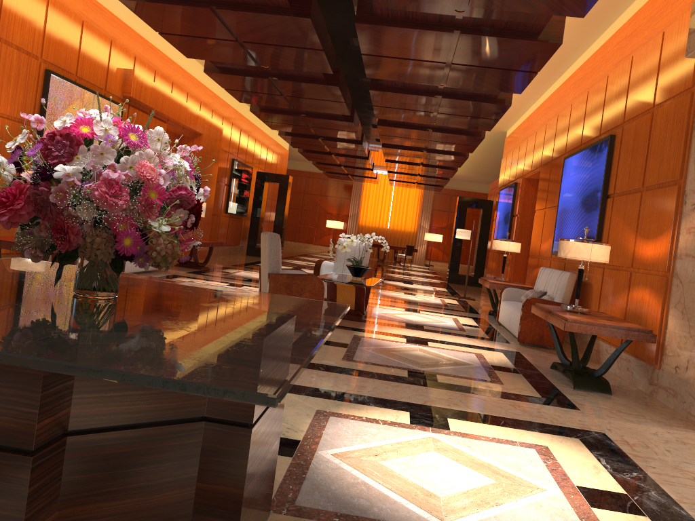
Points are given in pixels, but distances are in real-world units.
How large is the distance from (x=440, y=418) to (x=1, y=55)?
6134 millimetres

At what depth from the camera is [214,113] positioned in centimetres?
1382

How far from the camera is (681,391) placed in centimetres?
472

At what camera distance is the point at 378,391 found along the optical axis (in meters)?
4.17

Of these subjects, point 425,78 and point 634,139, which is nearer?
point 634,139

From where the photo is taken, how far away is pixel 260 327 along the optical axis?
1.83 metres

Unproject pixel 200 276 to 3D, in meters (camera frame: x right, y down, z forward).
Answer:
(-2.49, 0.68, 10.17)

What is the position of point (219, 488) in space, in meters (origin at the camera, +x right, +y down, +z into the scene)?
(-0.36, 0.71, 1.70)

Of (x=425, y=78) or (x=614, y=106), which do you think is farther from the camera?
(x=425, y=78)

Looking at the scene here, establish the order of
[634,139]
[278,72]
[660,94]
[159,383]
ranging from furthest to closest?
[278,72] → [634,139] → [660,94] → [159,383]

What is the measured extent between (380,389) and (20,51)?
580 centimetres

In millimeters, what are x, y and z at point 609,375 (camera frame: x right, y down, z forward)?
(2589, 1376, 5950)

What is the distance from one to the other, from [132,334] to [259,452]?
605 mm

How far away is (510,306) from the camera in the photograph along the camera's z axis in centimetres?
812

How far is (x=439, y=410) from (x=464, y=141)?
9.47 meters

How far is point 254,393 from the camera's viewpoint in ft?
3.75

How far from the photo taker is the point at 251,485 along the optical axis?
1790 mm

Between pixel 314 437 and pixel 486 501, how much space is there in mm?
931

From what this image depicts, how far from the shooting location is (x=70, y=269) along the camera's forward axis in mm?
2652

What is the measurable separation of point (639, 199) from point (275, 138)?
621 inches

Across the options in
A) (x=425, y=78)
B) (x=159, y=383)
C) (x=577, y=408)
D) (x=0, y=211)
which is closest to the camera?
(x=159, y=383)

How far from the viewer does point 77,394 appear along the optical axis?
1.48 metres

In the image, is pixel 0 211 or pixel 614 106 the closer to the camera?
pixel 0 211
